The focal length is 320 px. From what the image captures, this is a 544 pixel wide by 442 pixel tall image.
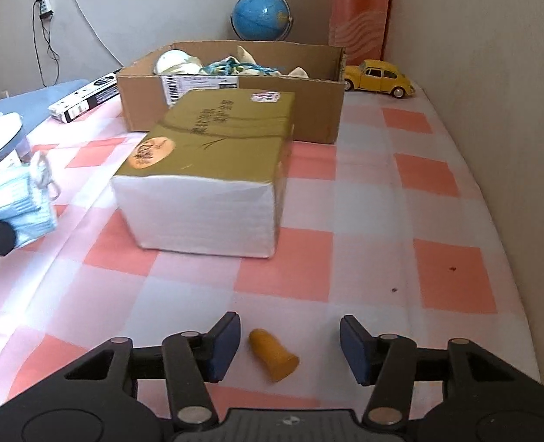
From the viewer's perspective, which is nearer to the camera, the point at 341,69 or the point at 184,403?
the point at 184,403

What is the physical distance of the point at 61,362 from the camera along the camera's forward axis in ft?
0.466

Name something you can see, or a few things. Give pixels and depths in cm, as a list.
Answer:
- checked desk (345,253): 20.0 cm

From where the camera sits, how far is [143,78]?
0.274 meters

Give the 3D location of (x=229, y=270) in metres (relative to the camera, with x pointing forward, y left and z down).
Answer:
(0.192, 0.026, 0.029)

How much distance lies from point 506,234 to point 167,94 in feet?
1.058

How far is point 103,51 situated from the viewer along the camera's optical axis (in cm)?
121.7

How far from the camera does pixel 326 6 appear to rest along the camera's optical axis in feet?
3.338

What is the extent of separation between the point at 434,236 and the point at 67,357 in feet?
0.822

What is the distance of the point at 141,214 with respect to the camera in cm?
18.2

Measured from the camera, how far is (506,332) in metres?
0.150

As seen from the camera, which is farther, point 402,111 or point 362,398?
point 402,111

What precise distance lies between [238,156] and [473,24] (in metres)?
0.315

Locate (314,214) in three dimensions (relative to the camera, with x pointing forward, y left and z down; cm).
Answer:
(22.6, -3.0, -0.5)

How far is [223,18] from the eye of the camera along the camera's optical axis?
1.098 m

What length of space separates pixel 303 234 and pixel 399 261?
2.57 inches

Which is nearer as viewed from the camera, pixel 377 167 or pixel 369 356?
pixel 369 356

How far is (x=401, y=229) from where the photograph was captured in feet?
0.700
